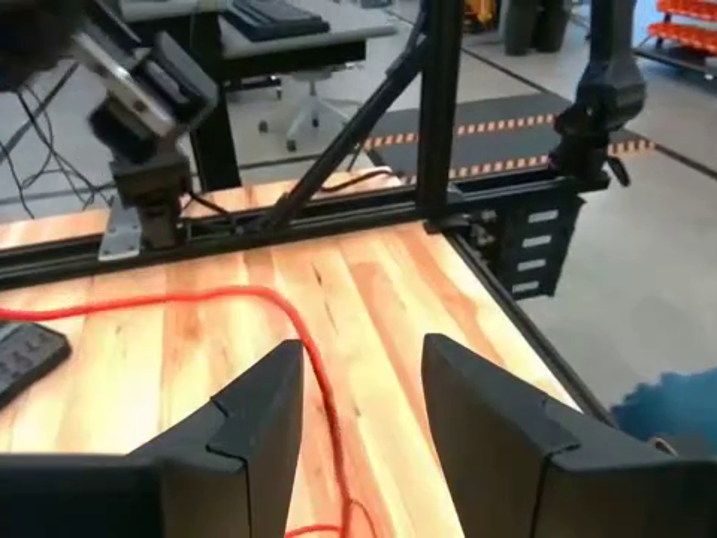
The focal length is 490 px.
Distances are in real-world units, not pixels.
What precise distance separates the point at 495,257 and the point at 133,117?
2.045 ft

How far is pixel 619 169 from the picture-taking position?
28.93 inches

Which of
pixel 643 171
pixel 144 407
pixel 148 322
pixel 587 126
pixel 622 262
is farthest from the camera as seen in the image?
pixel 643 171

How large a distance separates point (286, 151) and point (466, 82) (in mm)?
1635

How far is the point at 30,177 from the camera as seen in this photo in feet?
8.044

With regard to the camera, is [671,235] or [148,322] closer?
[148,322]

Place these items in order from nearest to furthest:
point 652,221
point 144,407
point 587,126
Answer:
1. point 144,407
2. point 587,126
3. point 652,221

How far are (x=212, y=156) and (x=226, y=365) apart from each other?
24.12 inches

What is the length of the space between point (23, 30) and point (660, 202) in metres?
2.542

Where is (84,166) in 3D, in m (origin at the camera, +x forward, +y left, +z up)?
(2.511, 1.482, 0.554)

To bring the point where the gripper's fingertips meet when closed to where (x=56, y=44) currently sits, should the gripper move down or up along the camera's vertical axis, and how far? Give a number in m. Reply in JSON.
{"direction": "up", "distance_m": 0.105}

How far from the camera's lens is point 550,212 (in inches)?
28.80

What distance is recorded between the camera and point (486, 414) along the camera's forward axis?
0.252 ft

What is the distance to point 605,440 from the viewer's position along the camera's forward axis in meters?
0.063

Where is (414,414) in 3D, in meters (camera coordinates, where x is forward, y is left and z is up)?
(0.428, -0.049, -0.128)

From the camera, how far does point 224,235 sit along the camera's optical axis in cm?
62.5

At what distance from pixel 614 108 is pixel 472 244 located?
253 millimetres

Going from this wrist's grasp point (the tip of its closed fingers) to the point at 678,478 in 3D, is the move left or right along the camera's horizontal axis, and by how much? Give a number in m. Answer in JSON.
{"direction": "right", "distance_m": 0.025}

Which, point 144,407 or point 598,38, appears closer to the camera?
point 144,407

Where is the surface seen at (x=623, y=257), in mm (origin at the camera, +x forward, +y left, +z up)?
(1908, -1007, 42)

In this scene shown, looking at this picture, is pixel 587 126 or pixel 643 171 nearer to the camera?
pixel 587 126

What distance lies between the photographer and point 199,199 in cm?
64.9

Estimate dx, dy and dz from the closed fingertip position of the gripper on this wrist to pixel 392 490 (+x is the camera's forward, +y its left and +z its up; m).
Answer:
(0.262, -0.023, -0.151)

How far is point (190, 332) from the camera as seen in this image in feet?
1.681

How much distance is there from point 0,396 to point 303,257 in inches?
13.95

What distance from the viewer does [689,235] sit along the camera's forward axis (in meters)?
2.022

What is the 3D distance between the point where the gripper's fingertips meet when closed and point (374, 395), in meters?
0.349
